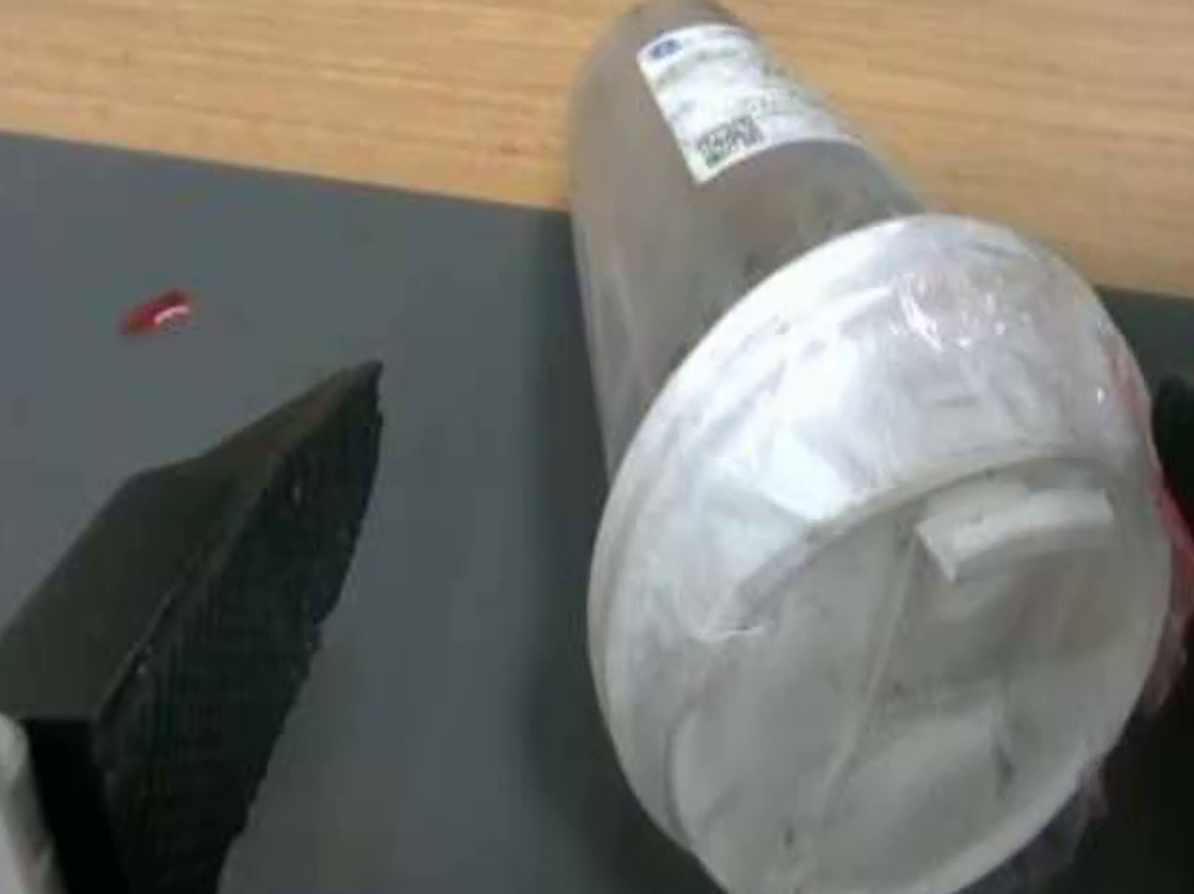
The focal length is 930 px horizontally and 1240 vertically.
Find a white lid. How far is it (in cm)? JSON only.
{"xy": [877, 606], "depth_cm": 11.6}
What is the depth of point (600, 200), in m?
0.188
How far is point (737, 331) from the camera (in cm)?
11.5
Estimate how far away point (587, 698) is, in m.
0.179
